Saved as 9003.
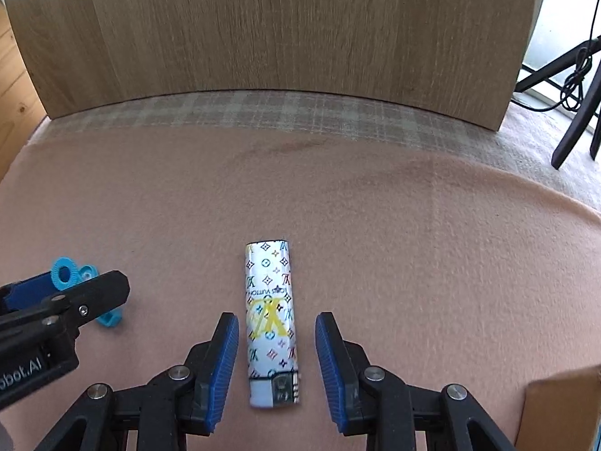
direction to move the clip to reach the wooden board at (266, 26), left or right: right
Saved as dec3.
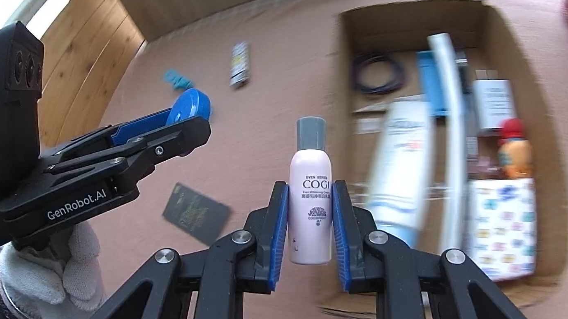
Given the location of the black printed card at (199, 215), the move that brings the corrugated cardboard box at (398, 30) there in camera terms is 22 cm to the left, 20 cm down and 1 cm forward.
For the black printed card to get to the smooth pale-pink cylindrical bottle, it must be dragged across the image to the right.
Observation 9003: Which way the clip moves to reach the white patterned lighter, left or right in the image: right.
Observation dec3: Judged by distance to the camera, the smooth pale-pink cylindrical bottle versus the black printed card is closer.
